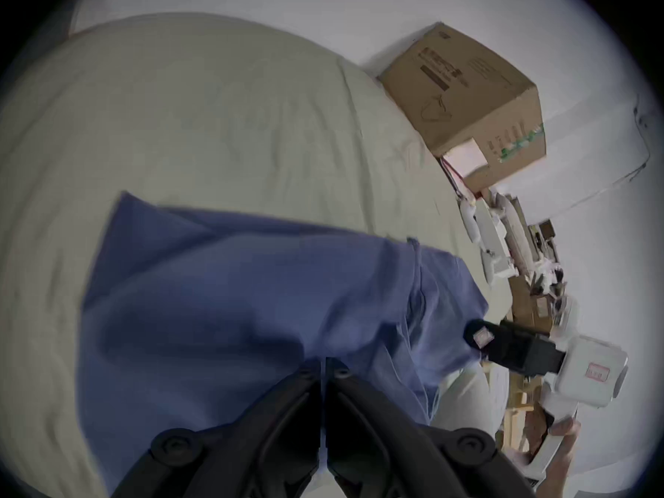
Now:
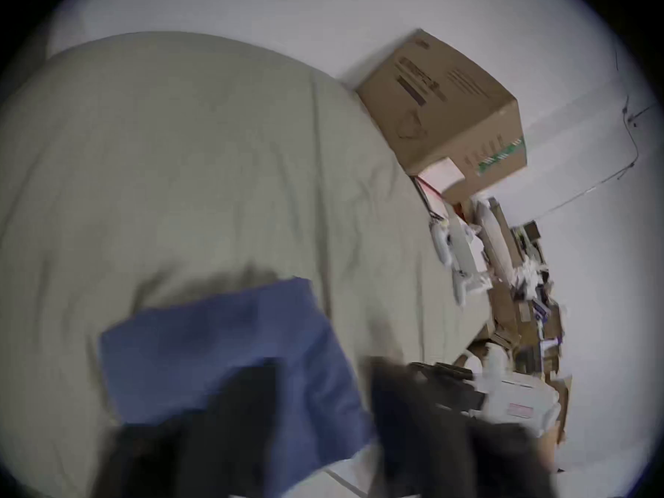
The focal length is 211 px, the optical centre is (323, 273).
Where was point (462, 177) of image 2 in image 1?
[485, 162]
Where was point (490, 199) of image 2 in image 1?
[506, 195]
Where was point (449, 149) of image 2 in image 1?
[473, 132]
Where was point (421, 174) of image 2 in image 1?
[446, 156]
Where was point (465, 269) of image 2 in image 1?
[492, 250]
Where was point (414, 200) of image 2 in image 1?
[441, 177]
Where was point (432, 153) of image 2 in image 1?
[456, 136]
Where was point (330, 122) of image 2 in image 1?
[360, 95]
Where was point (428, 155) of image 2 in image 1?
[452, 137]
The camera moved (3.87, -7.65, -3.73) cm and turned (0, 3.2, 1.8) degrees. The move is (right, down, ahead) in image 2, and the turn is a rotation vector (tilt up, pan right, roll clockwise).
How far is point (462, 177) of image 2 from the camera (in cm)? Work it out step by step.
Match in image 1: (485, 162)
Lens distortion: too large to triangulate
Depth ≈ 69.8 cm
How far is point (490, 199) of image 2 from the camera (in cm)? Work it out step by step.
Match in image 1: (506, 195)
Lens distortion: too large to triangulate
Depth ≈ 181.7 cm
